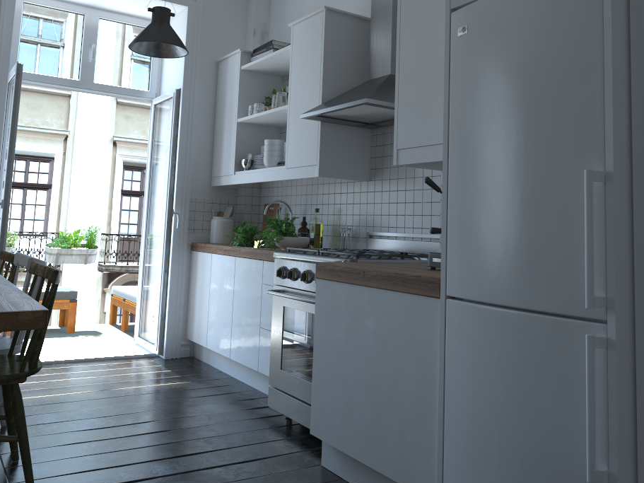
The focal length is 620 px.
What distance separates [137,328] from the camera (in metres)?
5.14

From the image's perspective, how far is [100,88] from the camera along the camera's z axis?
492 centimetres

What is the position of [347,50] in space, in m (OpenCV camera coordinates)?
(0.16, -1.18, 3.74)

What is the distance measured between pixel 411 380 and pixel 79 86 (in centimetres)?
381

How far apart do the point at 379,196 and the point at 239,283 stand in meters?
1.14

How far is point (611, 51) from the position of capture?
64.1 inches

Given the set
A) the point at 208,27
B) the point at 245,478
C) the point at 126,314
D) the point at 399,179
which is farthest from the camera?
the point at 126,314

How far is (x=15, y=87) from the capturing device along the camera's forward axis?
13.3ft

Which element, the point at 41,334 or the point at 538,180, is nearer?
the point at 538,180

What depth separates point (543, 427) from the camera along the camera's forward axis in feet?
5.91

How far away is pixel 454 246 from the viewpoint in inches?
82.7

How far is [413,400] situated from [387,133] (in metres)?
1.88

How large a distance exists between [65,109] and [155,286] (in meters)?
4.30

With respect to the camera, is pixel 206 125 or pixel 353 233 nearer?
pixel 353 233

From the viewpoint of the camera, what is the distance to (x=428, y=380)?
2.22 m

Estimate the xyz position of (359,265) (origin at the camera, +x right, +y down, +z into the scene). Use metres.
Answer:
(0.16, 0.10, 2.66)

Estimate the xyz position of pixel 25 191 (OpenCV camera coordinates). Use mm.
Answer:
(-5707, -960, 11851)

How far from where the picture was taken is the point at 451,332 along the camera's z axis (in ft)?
6.94

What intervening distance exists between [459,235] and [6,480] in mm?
1982

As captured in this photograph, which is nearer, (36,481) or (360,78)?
(36,481)

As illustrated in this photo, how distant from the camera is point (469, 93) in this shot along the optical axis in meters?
2.03

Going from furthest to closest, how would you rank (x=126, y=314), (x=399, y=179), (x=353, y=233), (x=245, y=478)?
(x=126, y=314) > (x=353, y=233) > (x=399, y=179) > (x=245, y=478)

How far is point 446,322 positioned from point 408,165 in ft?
3.21
